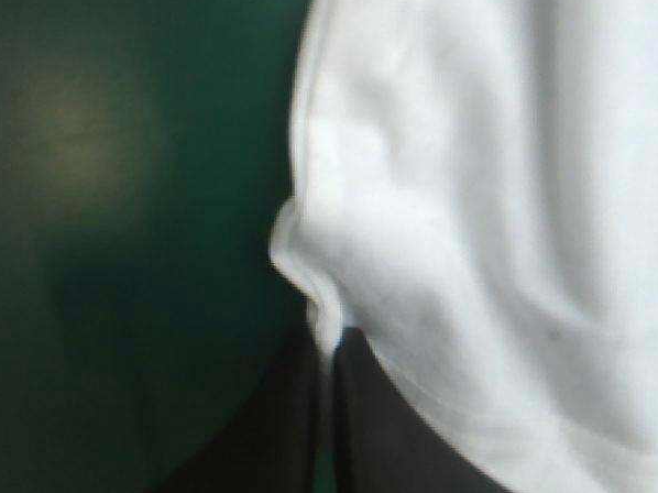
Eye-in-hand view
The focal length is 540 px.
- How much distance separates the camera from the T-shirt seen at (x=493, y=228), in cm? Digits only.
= 12.3
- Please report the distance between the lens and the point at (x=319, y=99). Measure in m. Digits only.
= 0.109
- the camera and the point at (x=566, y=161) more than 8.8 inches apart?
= No.
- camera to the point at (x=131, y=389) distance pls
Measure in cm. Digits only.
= 12.7
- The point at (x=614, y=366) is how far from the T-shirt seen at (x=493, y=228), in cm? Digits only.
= 4.8
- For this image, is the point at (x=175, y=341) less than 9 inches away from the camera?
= Yes.
